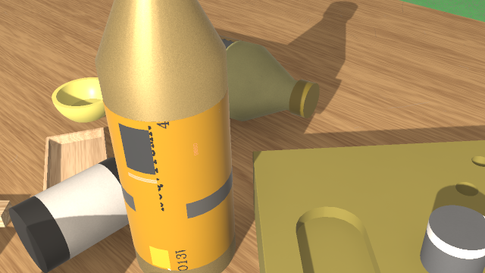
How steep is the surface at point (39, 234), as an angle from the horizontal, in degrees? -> 49°
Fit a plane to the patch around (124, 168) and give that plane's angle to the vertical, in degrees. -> 0°
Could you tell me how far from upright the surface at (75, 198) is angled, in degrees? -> 65°
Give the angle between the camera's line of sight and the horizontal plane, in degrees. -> 35°
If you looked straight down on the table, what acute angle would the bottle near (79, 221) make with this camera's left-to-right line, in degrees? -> 44°
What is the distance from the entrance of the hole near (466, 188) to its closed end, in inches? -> 0.4 inches
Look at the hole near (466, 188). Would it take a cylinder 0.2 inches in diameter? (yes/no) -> Yes
